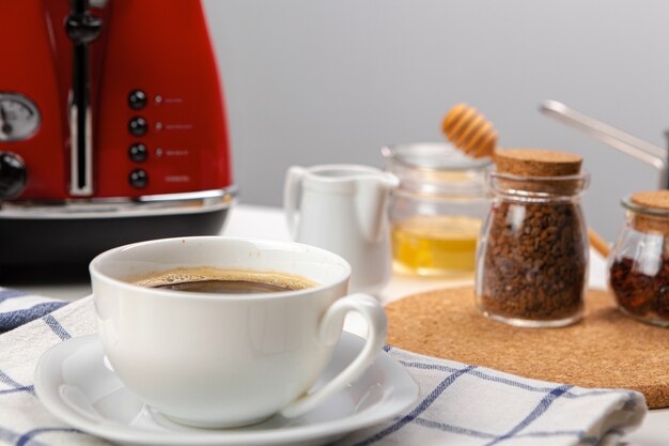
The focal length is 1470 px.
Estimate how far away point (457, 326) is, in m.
0.830
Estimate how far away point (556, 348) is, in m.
0.795
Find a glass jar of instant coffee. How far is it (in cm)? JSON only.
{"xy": [533, 241], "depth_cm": 82.9}
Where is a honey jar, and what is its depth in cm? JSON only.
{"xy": [435, 209], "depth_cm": 98.0}
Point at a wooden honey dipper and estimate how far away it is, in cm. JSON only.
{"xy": [484, 144], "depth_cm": 93.8}
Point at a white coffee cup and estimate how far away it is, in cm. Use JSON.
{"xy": [229, 331], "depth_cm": 61.8}
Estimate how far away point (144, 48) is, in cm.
87.2
